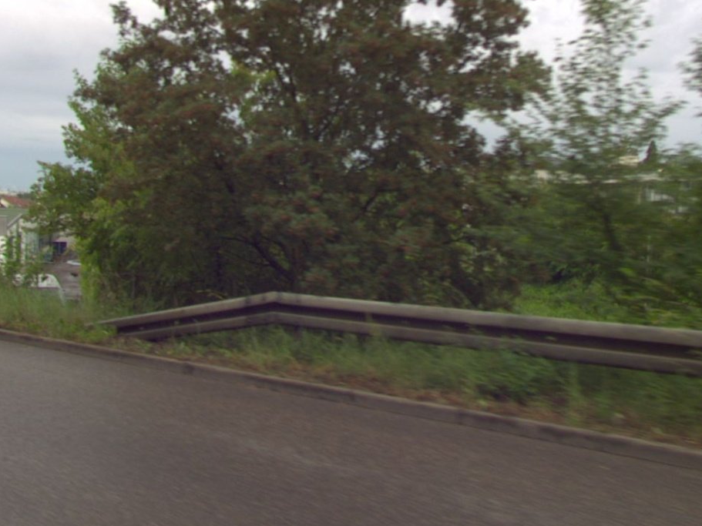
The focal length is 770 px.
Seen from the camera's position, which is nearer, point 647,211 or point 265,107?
point 647,211

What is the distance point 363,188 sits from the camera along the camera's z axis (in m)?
10.9

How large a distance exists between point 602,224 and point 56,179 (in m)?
14.8

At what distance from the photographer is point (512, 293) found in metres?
11.1

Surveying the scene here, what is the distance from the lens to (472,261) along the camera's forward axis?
34.3 feet

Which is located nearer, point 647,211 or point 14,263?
point 647,211

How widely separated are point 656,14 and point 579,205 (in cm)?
188

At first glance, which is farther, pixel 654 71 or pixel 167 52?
pixel 167 52

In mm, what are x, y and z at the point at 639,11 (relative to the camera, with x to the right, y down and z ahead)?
(2397, -2038, 6464)

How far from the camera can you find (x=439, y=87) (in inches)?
348

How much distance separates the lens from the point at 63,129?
57.5ft

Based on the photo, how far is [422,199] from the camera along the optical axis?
11.2 metres

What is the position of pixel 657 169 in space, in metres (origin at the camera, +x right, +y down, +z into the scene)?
(2.45, -0.74, 6.34)

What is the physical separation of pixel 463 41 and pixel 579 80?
2594mm

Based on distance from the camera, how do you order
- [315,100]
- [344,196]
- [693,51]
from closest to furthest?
[693,51] → [344,196] → [315,100]

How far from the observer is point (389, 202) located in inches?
410

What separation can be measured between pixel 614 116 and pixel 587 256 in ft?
4.26

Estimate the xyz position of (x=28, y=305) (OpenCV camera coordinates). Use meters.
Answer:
(-4.56, 0.58, 10.61)

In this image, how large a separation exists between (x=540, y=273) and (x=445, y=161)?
1.94 m

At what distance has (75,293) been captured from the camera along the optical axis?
10812 mm

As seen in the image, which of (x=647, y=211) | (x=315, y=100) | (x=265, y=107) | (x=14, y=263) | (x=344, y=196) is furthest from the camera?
(x=14, y=263)

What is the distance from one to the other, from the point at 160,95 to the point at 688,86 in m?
6.02

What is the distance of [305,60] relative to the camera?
1006cm
